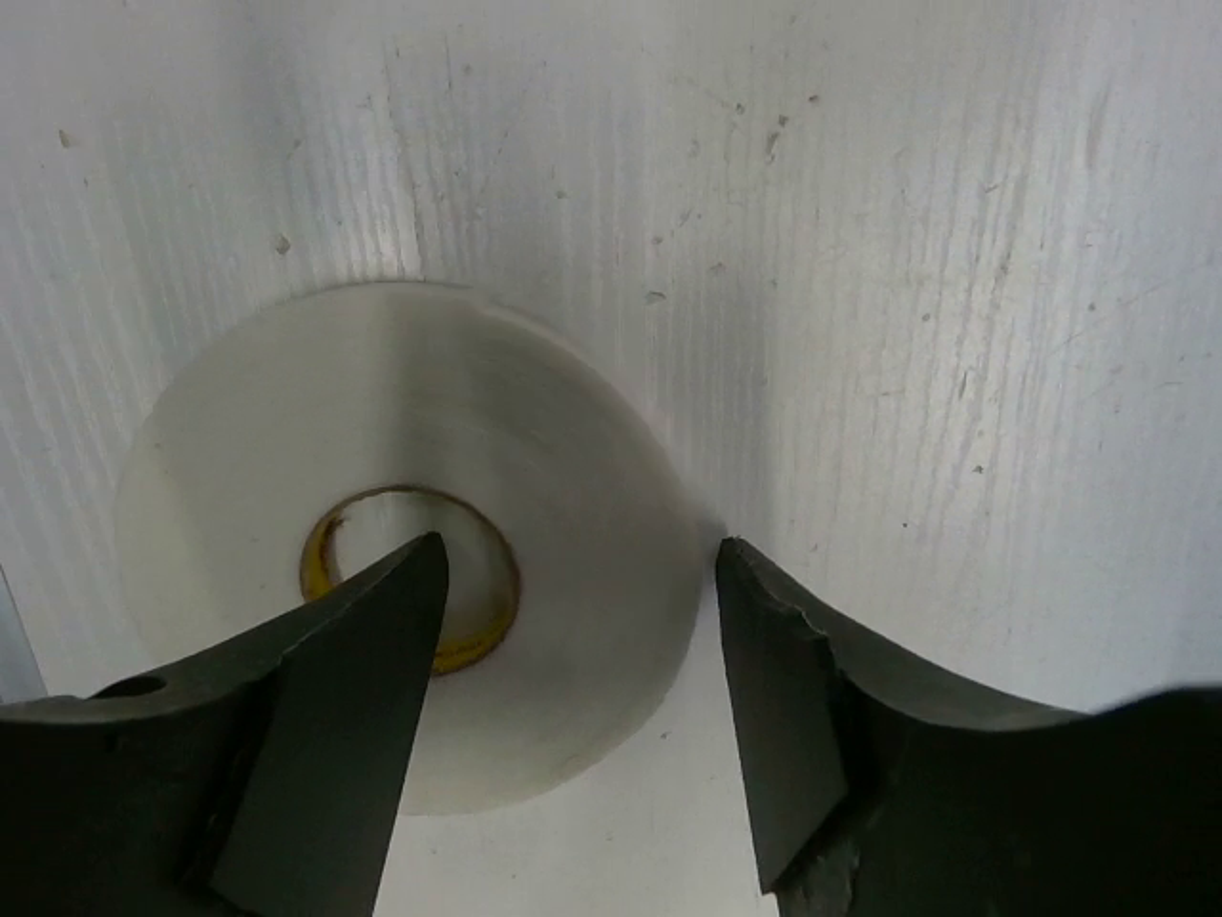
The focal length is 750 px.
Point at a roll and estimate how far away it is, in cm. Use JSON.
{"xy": [417, 400], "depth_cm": 13.6}
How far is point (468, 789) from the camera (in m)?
0.169
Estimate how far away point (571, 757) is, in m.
0.167
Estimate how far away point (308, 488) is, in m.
0.142
